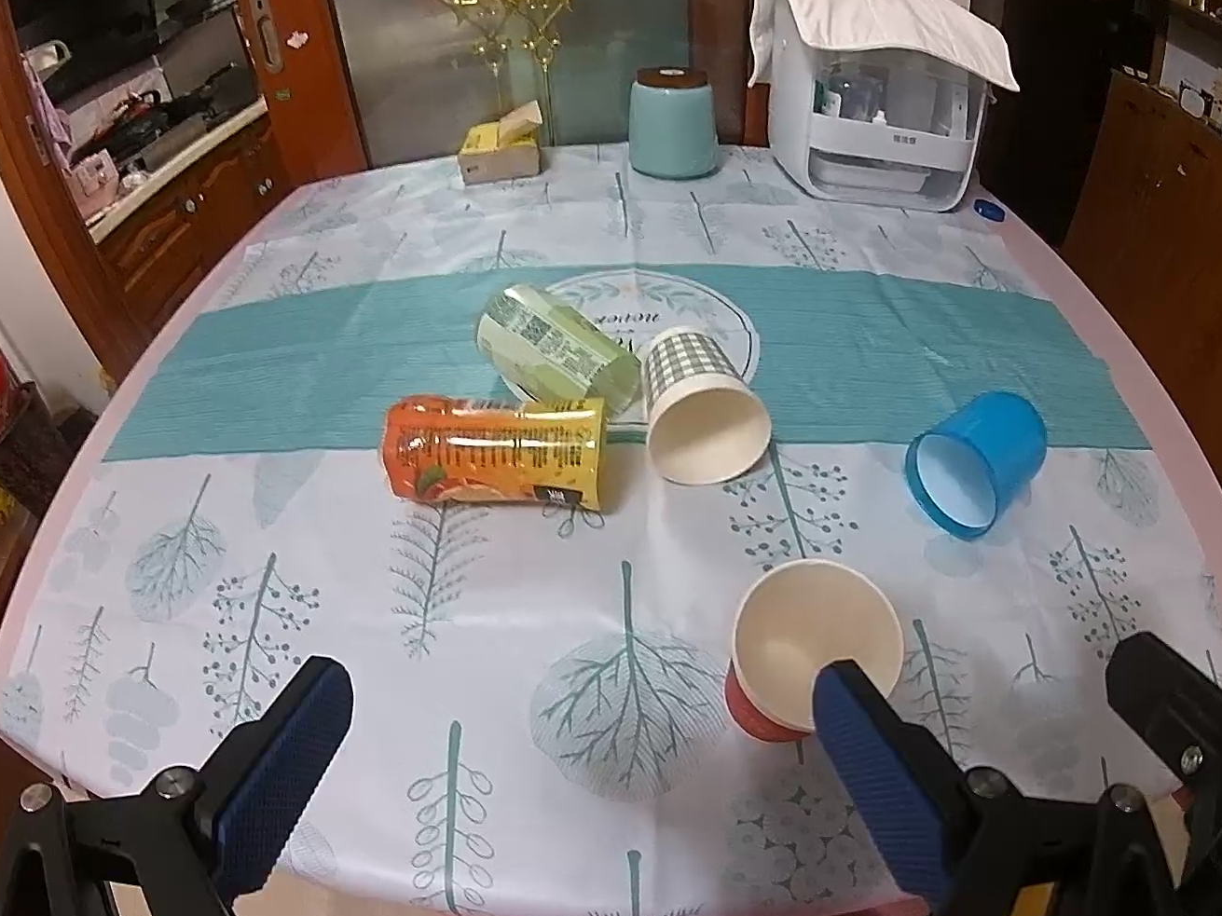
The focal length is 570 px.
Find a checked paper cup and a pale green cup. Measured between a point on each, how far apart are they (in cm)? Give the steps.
Checked paper cup: pixel (703, 410), depth: about 31.6 cm
Pale green cup: pixel (558, 349), depth: about 35.2 cm
Offset in the image plane: about 9.4 cm
Depth offset = 35.2 - 31.6 = 3.6 cm
Distance = sqrt(offset in the image plane^2 + depth offset^2) = sqrt(9.4^2 + 3.6^2) = 10.1 cm
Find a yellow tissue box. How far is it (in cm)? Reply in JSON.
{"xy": [502, 144], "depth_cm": 64.3}
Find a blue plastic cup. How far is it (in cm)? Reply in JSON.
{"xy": [978, 464], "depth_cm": 27.3}
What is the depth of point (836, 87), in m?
0.487
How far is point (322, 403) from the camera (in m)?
0.421
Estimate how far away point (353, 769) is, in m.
0.252
